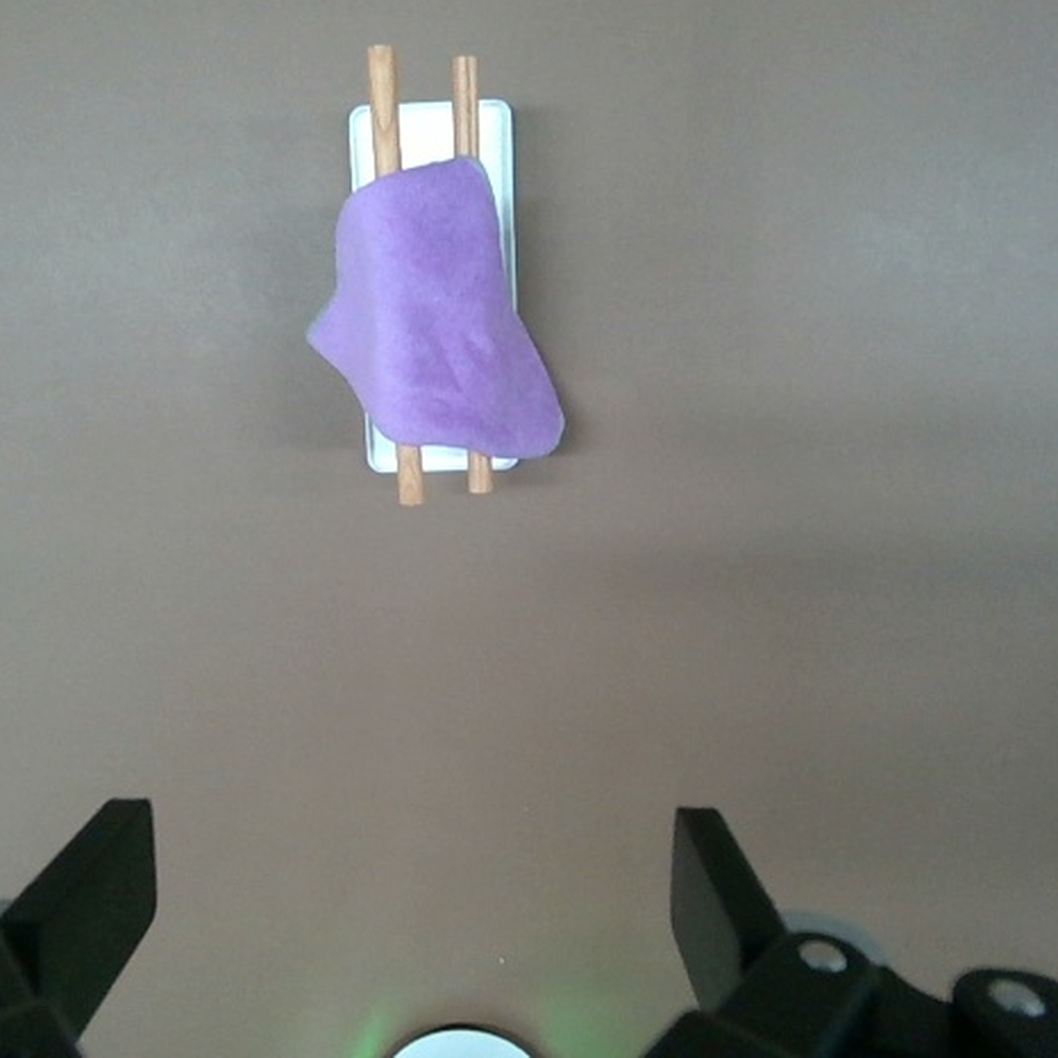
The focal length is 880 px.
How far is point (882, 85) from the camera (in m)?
0.560
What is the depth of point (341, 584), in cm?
64.1
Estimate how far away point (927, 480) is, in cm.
61.1
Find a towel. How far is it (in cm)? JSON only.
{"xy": [423, 330], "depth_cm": 47.4}
